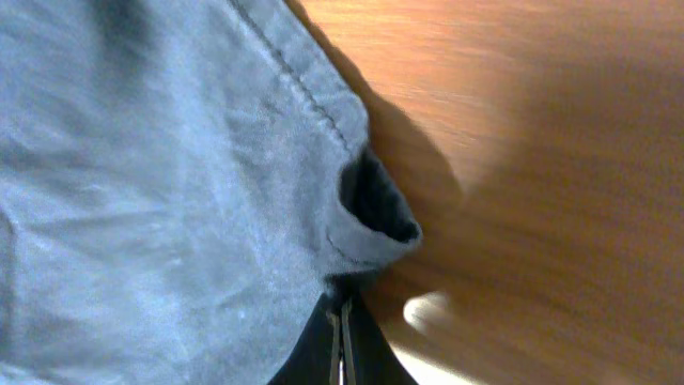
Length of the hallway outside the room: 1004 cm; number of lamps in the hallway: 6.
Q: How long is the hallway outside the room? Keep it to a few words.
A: 1004 cm long
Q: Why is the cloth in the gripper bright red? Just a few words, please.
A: It isn't red; it's blue-grey.
Q: Estimate, in the real 3D scene, the distance from point (465,368) to point (491,170). In m, please. Tell me briefly.
A: About 0.049 m apart.
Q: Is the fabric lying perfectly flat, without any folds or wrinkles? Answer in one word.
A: No
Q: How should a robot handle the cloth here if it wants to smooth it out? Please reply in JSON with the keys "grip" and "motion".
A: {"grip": "pinch the hemmed edge gently", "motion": "pull slowly outward along the surface to open the folds"}
